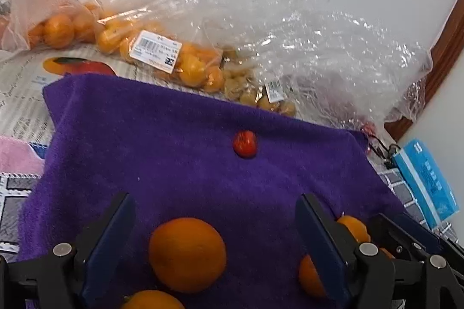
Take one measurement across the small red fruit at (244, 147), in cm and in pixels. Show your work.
True span ≈ 2.6 cm
Endpoints: (244, 130), (244, 158)
Span in pixels = 158 − 130 = 28 px
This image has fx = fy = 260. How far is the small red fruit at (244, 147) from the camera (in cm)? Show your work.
Distance from the camera = focal length × true span ÷ span in pixels = 260 × 2.6 ÷ 28 = 24.1 cm
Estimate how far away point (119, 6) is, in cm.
28.9
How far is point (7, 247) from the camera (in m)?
0.10
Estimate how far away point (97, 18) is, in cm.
28.8
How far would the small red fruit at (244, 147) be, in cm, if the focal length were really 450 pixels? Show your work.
Distance from the camera = focal length × true span ÷ span in pixels = 450 × 2.6 ÷ 28 = 41.8 cm
